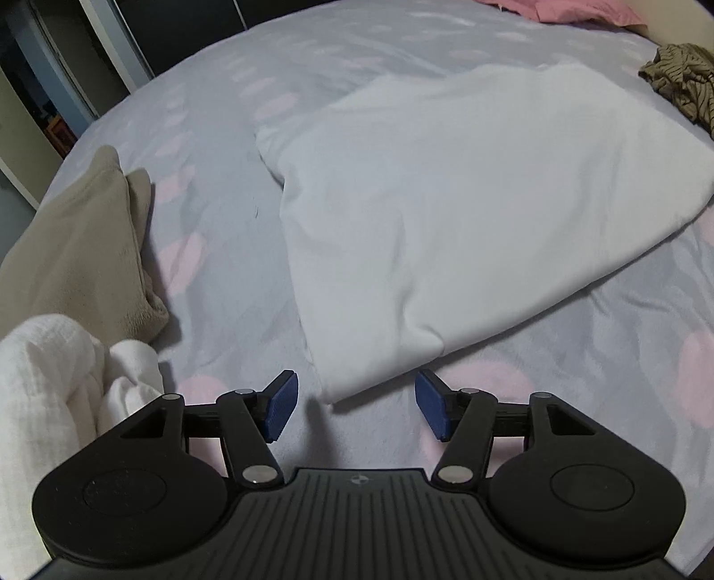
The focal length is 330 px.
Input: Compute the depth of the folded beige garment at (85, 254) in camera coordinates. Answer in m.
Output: 0.208 m.
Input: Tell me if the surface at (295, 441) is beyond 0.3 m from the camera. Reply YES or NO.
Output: NO.
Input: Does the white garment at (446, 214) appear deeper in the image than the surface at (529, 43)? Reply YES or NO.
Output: NO.
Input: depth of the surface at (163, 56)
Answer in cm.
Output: It's about 139.0 cm away.
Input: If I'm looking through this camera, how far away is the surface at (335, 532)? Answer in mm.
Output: About 45 mm.
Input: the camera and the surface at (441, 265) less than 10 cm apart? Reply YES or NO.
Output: NO.
